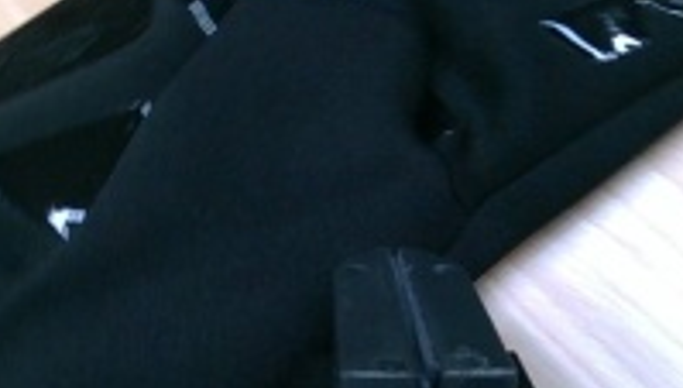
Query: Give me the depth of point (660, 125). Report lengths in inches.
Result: 4.4 inches.
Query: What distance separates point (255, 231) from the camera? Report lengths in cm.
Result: 10.7 centimetres.
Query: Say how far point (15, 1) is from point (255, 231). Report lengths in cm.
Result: 8.7 centimetres.
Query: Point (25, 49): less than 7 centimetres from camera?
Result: Nope.
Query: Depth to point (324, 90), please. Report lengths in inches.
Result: 4.8 inches.
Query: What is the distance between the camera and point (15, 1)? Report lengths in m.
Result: 0.157 metres.
